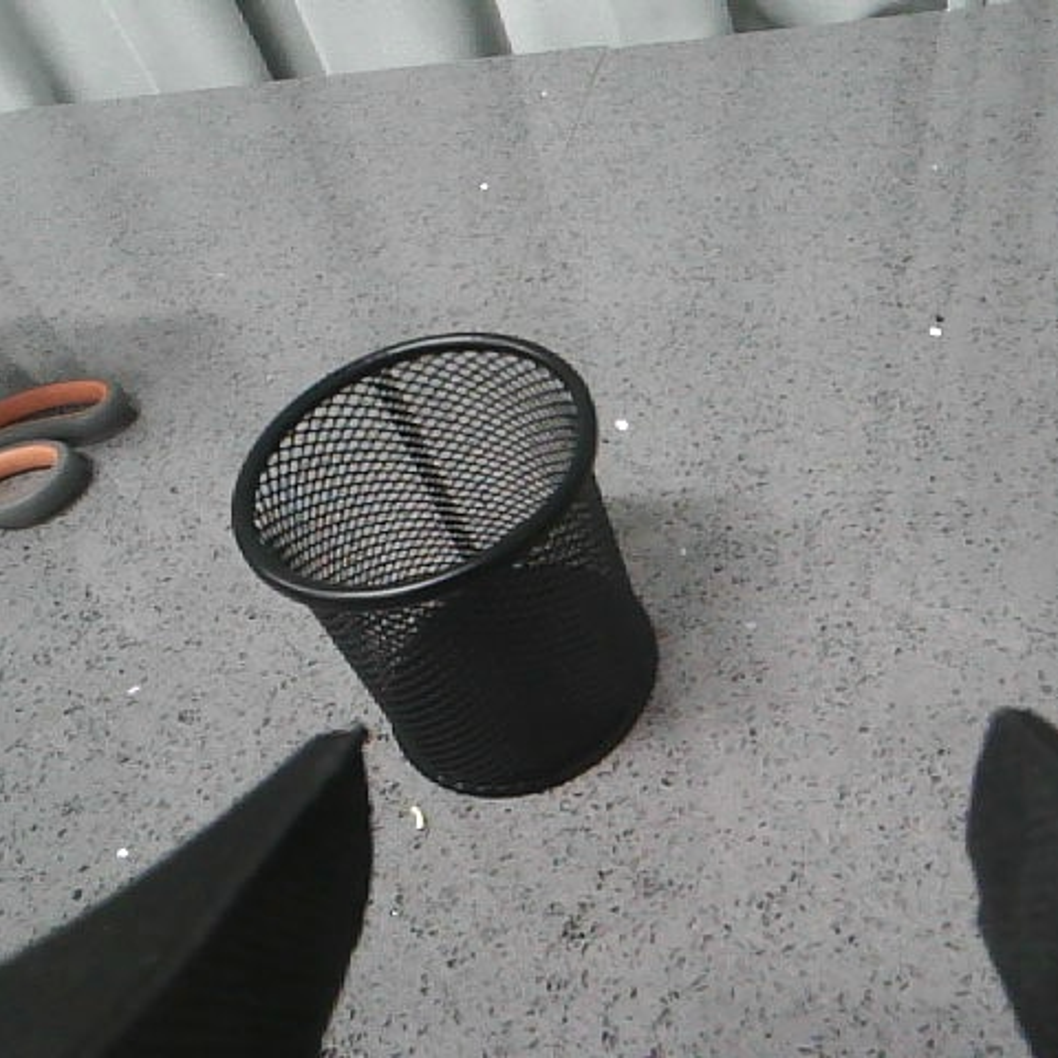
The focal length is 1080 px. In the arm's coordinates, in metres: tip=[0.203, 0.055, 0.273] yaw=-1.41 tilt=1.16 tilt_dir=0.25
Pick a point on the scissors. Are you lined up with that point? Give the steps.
Scissors: pixel (23, 430)
Going straight down, the gripper lands: below the image
Gap right in the image ~ -0.292 m
Gap up in the image ~ 0.283 m
Image right, in the arm's axes = (cos(yaw), sin(yaw)) = (cos(-1.41), sin(-1.41)) = (0.160, -0.987)
Image up, in the arm's axes = (-sin(yaw), cos(yaw)) = (0.987, 0.160)
Move = gap right * image right + gap up * image up = -0.292 * (0.160, -0.987) + 0.283 * (0.987, 0.160) = (0.233, 0.333) m
Target = tip + move = (0.203, 0.055) + (0.233, 0.333) = (0.436, 0.388) m
Distance to move = sqrt(0.233**2 + 0.333**2) = 0.406 m
Lined up (within 0.02 m)? 0.406 >= 0.02, so no
